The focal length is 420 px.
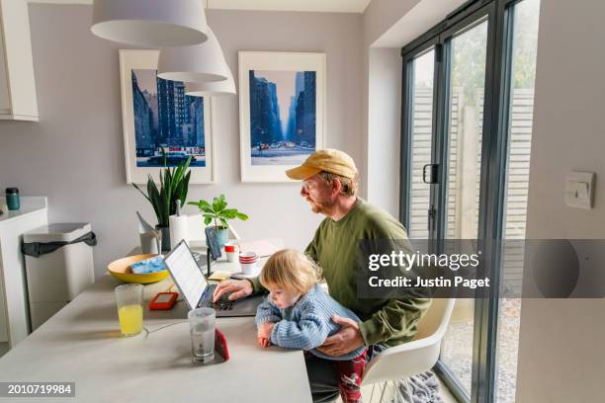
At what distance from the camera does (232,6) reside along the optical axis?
10.5 feet

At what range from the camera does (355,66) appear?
3406 millimetres

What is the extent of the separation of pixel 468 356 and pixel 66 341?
1.89 m

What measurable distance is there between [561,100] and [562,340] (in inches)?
26.6

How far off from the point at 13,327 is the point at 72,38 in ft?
7.12

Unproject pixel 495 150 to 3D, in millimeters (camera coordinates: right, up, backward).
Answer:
(844, 222, -1828)

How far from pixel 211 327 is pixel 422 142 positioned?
2.08 meters

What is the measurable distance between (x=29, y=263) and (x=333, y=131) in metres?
2.50

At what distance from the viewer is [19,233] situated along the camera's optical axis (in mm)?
3000

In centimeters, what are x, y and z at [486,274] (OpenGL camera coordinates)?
(84, -33, -191)

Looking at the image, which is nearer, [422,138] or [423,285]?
[423,285]

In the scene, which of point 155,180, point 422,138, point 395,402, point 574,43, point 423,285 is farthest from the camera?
point 155,180

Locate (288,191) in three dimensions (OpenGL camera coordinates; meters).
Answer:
(-0.12, 0.09, -3.50)

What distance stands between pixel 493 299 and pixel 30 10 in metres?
3.68

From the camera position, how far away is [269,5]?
317 centimetres

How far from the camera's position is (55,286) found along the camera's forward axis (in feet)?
10.1

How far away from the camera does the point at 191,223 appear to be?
2875 mm

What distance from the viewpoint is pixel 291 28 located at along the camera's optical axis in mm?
3322

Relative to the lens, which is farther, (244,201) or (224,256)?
(244,201)

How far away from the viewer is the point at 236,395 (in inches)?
39.5

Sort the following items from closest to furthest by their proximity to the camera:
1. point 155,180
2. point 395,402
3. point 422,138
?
point 395,402, point 422,138, point 155,180

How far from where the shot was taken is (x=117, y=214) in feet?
11.1

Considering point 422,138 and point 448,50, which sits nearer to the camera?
point 448,50
